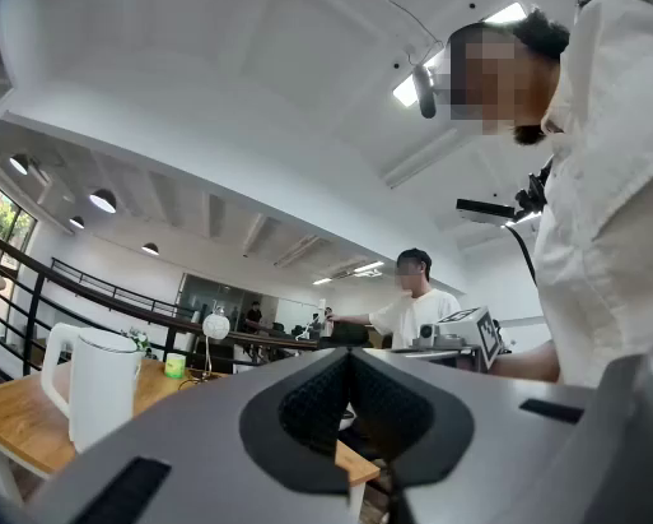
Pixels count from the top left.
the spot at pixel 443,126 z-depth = 76.4 in.
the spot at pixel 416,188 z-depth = 112.9 in.
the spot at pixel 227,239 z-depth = 251.6 in.
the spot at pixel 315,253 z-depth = 235.1 in.
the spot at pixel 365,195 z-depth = 101.1 in.
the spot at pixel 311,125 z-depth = 89.3 in.
